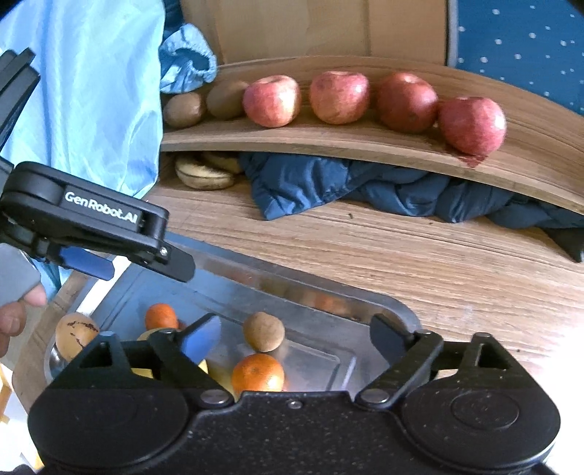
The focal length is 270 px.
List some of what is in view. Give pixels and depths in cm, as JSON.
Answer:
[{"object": "spotted tan fruit", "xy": [75, 331], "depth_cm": 16.6}, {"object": "curved wooden shelf", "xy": [329, 141], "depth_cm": 24.7}, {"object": "brown kiwi", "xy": [264, 331], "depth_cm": 17.4}, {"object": "metal tray", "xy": [394, 311], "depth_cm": 18.0}]

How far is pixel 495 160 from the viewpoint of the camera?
20.5 cm

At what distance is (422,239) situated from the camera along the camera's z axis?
239 mm

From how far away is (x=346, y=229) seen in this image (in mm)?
259

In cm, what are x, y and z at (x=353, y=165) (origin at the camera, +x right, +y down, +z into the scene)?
(5.6, -8.4, 25.3)

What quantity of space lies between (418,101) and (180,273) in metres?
0.245

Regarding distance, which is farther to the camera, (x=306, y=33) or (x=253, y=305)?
(x=306, y=33)

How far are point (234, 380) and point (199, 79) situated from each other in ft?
1.128

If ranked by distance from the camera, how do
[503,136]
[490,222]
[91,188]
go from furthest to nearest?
[490,222], [503,136], [91,188]

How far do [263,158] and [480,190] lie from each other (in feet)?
0.758

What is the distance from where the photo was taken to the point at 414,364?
69mm

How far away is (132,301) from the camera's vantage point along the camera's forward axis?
22.4 cm

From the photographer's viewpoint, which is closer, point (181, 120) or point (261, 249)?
point (261, 249)

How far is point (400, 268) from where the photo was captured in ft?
0.725

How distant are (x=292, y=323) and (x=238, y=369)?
57 millimetres

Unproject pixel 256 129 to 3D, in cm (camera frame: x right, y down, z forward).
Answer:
(-4.4, -13.8, 28.4)

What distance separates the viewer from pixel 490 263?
0.686ft

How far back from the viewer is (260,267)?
21.9 centimetres
